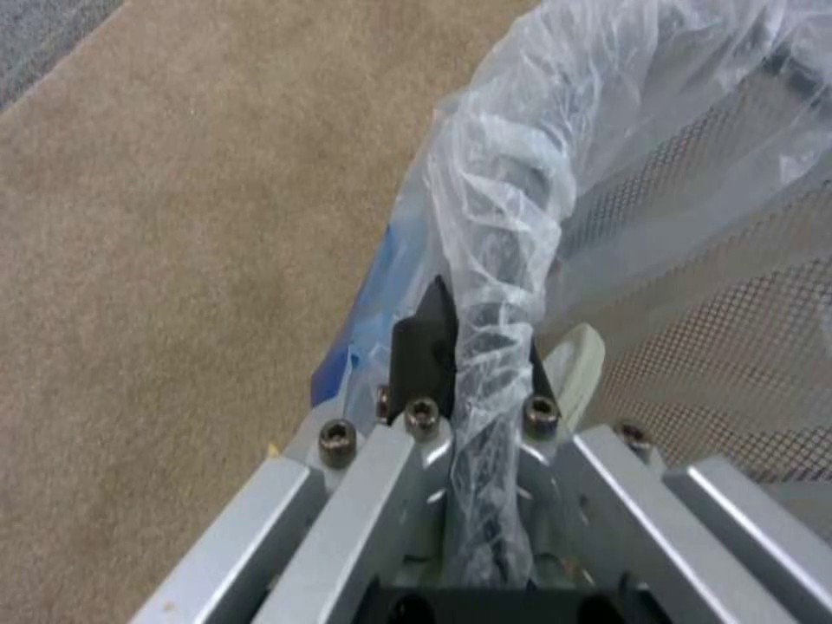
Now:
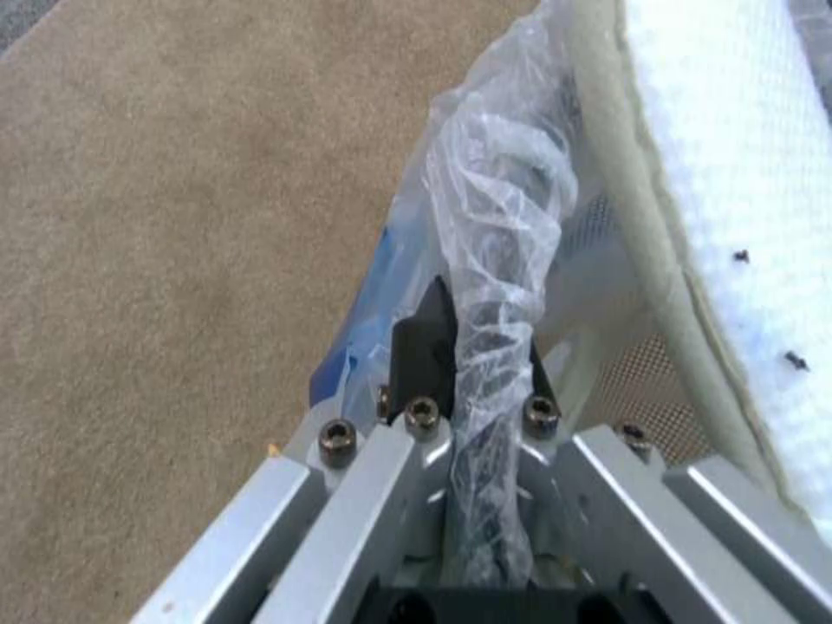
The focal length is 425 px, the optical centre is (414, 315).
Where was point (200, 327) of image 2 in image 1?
[255, 327]
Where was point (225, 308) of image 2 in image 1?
[280, 310]
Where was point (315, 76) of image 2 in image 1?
[372, 82]
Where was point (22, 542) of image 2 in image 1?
[84, 525]
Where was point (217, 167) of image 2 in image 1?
[274, 168]
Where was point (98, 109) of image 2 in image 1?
[162, 104]
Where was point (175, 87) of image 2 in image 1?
[236, 86]
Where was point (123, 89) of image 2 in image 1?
[186, 85]
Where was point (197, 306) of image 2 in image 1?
[252, 306]
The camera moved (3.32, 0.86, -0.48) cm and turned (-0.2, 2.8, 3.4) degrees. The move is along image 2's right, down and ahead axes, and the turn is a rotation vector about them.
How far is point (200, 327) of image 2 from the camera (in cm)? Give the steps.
Same point in image 1: (255, 327)
Lens distortion: small
Without the rotation = (255, 327) rotated by (0.2, -2.8, -3.4) degrees = (232, 336)
Parallax in x = 232 − 200 = 32 px
Pixels from centre = 232 − 414 = -182 px
Depth = (focal length × move right − pixels from centre × move ahead) ÷ parallax = (425 × 3.32 − (-182) × (-0.48)) ÷ 32 = (1411 − 87.36) ÷ 32 = 1323.64 ÷ 32 = 41.4 cm
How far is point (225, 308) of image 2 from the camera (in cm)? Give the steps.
Same point in image 1: (280, 310)
Lens distortion: small
Without the rotation = (280, 310) rotated by (0.2, -2.8, -3.4) degrees = (257, 317)
Parallax in x = 257 − 225 = 32 px
Pixels from centre = 257 − 414 = -157 px
Depth = (focal length × move right − pixels from centre × move ahead) ÷ parallax = (425 × 3.32 − (-157) × (-0.48)) ÷ 32 = (1411 − 75.36) ÷ 32 = 1335.64 ÷ 32 = 41.7 cm
